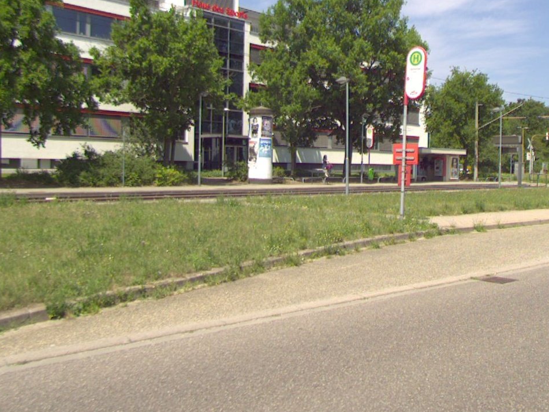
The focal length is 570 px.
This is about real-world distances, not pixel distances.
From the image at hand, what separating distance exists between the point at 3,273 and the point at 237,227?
4843 mm

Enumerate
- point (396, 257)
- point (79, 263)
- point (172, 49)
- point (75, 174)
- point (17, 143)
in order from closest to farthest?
point (79, 263) → point (396, 257) → point (75, 174) → point (172, 49) → point (17, 143)

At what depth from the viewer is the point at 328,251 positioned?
9.78m

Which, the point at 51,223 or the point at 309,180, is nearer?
the point at 51,223

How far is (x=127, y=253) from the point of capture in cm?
802

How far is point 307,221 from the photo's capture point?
39.9 ft

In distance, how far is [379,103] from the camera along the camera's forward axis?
3829cm

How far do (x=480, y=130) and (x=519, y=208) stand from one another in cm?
3628

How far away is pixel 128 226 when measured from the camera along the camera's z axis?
10422 mm

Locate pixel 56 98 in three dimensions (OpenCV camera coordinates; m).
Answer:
(-9.76, -4.65, 26.20)

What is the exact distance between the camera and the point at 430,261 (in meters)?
9.41

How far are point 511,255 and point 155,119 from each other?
2262cm

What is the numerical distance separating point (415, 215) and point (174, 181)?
17.4 metres

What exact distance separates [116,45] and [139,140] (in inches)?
278

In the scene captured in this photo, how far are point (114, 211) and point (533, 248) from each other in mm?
8840

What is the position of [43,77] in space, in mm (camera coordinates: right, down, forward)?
(-9121, -4921, 23072)

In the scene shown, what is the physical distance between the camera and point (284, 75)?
3547 cm

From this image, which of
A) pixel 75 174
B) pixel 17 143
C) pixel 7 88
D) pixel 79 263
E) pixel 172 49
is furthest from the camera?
pixel 17 143

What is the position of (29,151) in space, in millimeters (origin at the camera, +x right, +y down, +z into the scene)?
(-14885, -3251, 35967)

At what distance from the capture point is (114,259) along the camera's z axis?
7.53m

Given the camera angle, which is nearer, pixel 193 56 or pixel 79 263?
pixel 79 263

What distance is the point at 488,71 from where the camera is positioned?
5395 centimetres
